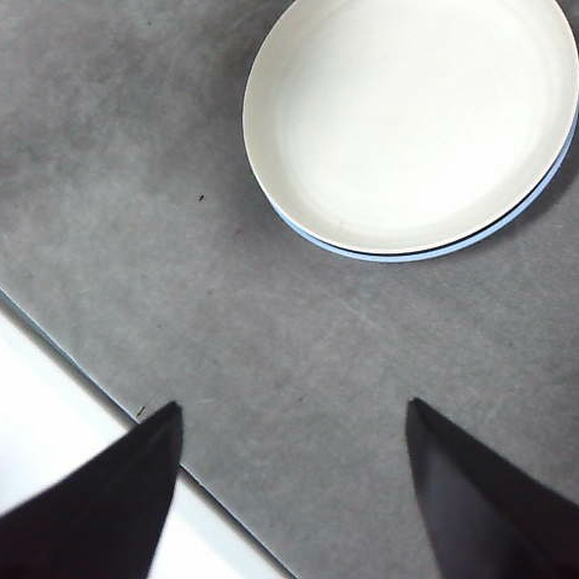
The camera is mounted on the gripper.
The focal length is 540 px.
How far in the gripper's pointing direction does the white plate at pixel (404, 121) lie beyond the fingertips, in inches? Around 10.6 inches forward.
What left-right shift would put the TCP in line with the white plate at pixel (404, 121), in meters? 0.074 meters right to line up with the white plate at pixel (404, 121).
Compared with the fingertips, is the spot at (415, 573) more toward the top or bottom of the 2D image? The spot at (415, 573) is closer to the bottom edge than the fingertips.
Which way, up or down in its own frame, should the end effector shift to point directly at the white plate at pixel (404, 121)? In the end effector's frame, the vertical direction toward the white plate at pixel (404, 121) is up.
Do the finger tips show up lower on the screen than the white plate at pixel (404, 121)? Yes.
